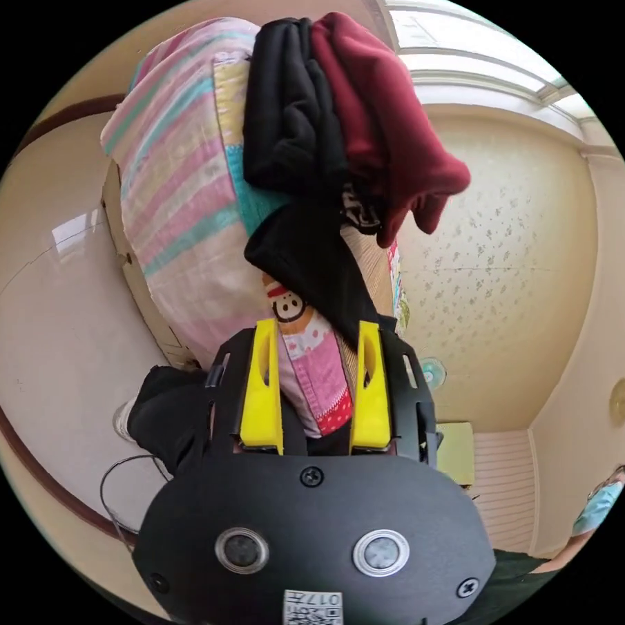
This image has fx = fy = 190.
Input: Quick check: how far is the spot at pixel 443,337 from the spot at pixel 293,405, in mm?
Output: About 2239 mm.
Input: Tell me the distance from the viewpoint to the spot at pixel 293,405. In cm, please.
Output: That's 34.0 cm.
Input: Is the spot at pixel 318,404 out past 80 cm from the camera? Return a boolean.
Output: False
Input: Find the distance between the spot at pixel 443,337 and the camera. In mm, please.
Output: Approximately 1947 mm.
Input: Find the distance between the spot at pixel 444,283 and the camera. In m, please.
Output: Estimated at 1.718 m.
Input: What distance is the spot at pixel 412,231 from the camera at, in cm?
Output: Roughly 165.2 cm from the viewpoint.
